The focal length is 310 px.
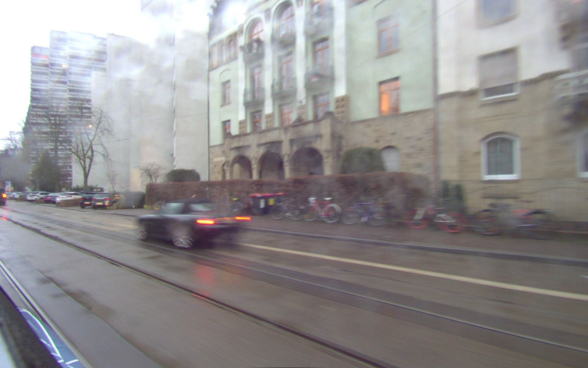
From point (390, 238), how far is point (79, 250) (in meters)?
9.39

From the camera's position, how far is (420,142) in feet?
52.1

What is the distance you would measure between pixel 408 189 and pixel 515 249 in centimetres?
428

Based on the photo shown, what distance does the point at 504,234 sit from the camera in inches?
333

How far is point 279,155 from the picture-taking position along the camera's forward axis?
21.8m

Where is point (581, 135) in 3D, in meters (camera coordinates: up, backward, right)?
(1.77, -11.79, 11.29)

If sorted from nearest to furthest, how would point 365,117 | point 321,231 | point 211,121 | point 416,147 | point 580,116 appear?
point 321,231 → point 580,116 → point 416,147 → point 365,117 → point 211,121

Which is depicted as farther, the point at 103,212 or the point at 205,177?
the point at 205,177

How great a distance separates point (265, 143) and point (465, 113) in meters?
11.7

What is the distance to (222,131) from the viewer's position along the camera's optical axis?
27393 mm

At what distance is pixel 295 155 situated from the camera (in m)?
19.2

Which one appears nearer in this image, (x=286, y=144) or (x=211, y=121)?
(x=286, y=144)

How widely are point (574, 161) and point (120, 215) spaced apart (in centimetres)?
2381

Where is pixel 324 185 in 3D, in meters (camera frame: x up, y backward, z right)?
(-0.12, -12.93, 1.47)

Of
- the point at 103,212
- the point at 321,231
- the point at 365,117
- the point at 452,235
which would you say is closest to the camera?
the point at 452,235

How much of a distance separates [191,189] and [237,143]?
4.99m

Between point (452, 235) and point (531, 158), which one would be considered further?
point (531, 158)

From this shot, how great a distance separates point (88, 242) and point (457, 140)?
50.7ft

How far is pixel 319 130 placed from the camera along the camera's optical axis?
17.7 meters

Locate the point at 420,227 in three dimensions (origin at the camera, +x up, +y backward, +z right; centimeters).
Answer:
(-139, -995, 427)

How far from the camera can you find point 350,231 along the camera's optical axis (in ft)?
32.8

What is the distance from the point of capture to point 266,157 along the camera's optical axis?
74.2 ft

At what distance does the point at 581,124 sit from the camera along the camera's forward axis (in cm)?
1168
